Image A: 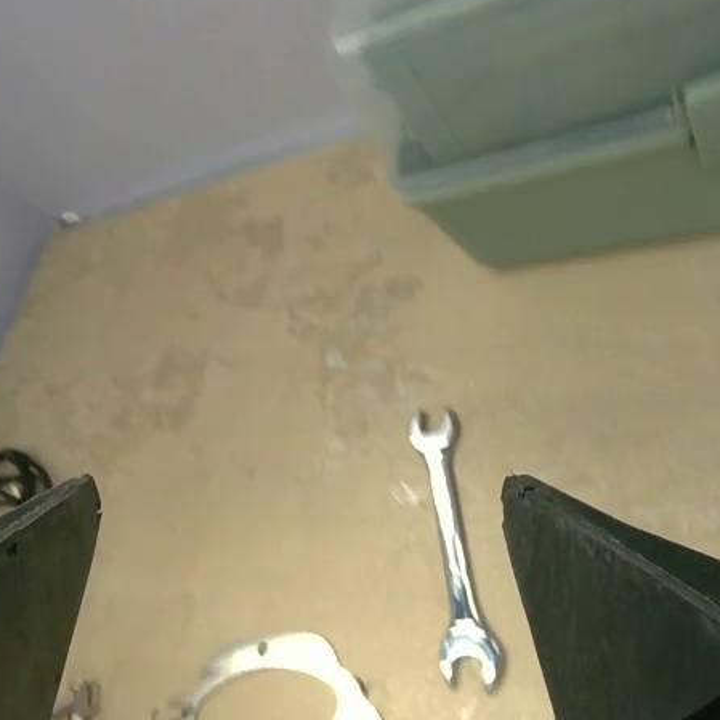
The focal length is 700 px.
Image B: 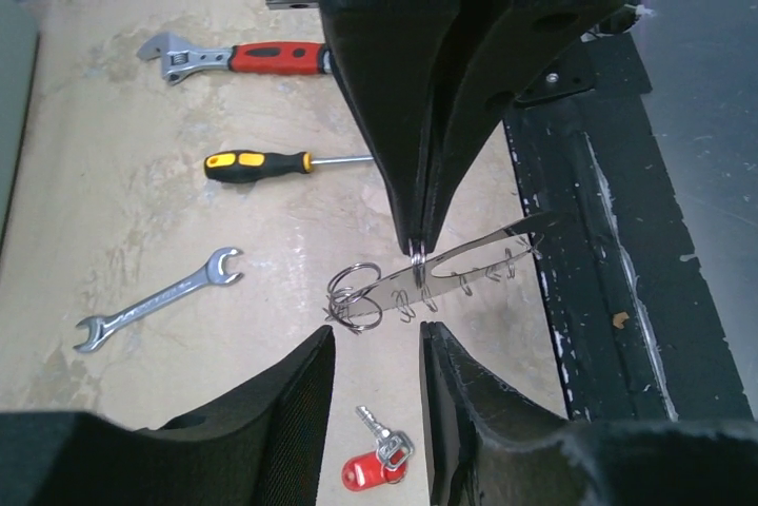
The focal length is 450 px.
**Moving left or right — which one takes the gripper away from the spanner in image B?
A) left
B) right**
B

